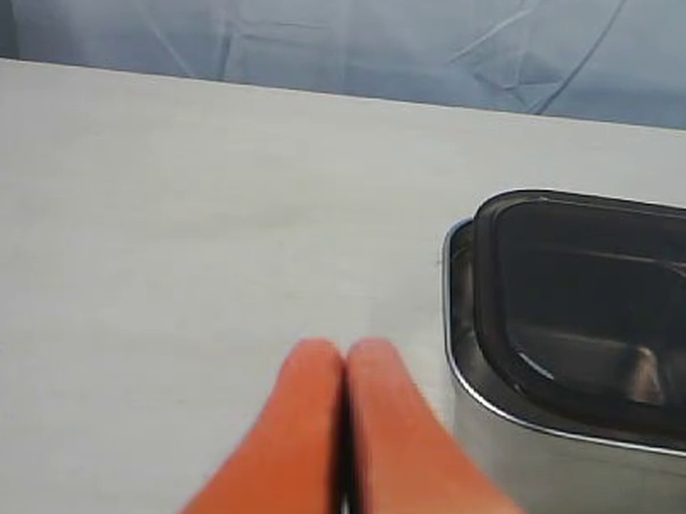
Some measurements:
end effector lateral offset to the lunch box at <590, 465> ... right by 9 cm
